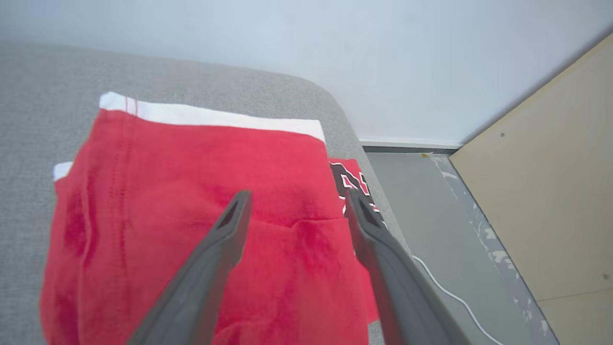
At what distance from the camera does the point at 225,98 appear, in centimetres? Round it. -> 27 centimetres
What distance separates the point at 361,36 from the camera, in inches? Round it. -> 18 inches
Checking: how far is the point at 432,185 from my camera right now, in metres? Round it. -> 0.91 metres
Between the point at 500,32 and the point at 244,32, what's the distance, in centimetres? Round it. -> 59 centimetres
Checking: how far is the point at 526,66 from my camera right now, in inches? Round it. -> 26 inches
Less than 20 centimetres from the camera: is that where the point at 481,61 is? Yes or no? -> no
